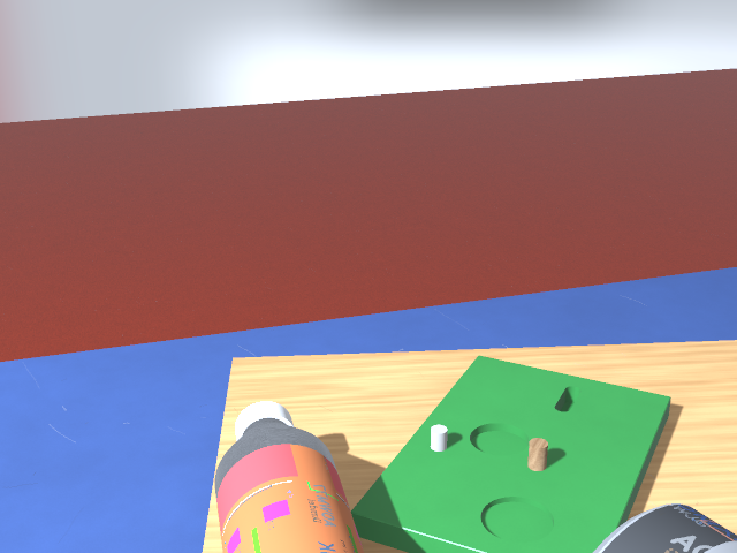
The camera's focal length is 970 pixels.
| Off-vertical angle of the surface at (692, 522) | 75 degrees |
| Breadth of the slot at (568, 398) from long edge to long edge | 0.9 cm |
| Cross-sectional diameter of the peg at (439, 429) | 0.9 cm |
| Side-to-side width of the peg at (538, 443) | 0.9 cm |
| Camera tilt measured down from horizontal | 24 degrees |
